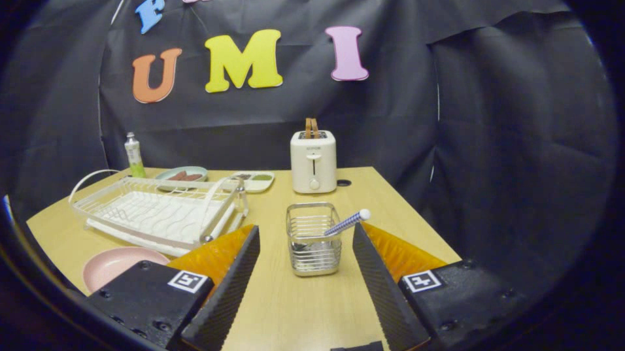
- Quick one: is the white toaster under 2 in wide? (Y/N)
- N
- Looking at this photo, what's the depth of the white toaster? In inches, please.
- 21.0 in
